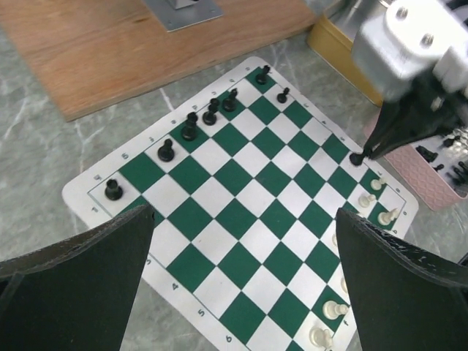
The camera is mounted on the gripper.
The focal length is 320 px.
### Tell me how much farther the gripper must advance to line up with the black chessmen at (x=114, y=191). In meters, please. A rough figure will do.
0.10 m

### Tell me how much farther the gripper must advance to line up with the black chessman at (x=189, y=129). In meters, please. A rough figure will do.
0.20 m

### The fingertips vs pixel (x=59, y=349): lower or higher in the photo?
Higher

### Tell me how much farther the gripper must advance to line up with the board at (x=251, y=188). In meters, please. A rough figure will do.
0.15 m

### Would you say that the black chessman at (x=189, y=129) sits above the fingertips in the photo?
Yes

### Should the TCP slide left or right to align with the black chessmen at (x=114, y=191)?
Left

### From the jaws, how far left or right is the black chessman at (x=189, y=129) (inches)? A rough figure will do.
3 in to the left

